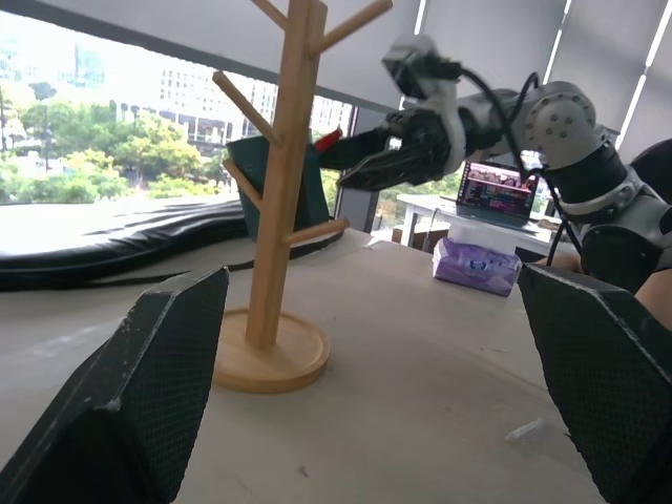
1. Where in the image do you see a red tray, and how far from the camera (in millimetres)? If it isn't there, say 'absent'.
absent
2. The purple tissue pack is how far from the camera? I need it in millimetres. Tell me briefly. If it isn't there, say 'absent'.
Close to 639 millimetres.
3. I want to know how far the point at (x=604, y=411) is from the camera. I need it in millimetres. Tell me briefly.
68 millimetres from the camera.
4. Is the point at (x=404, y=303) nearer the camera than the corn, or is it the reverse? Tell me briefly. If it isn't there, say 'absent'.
absent
